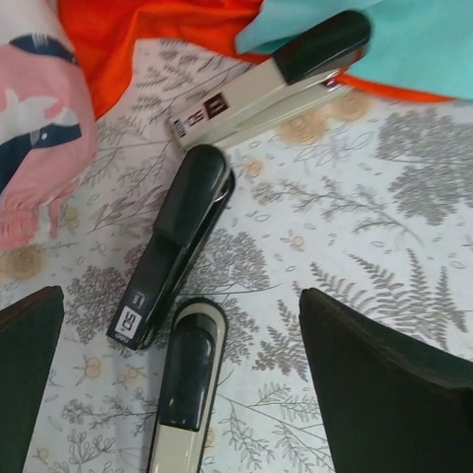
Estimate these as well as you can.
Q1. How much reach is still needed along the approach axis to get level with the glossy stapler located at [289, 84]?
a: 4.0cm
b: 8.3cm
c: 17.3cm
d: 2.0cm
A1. c

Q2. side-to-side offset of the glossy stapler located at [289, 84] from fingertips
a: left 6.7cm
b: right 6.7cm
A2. b

